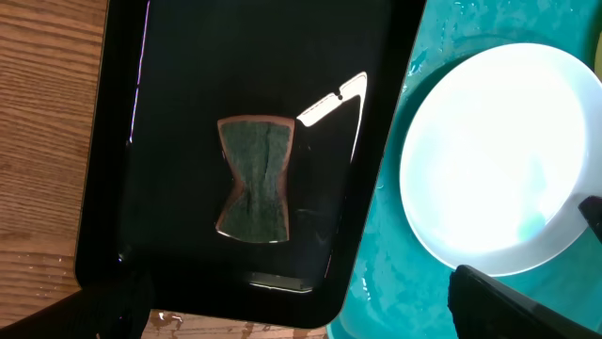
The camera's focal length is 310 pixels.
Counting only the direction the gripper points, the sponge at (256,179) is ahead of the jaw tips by 121 millimetres.
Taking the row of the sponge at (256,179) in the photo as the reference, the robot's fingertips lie below it.
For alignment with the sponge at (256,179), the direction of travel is left.
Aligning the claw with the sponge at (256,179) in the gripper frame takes 32 millimetres to the left and 29 millimetres down.
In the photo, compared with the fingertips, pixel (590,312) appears lower.
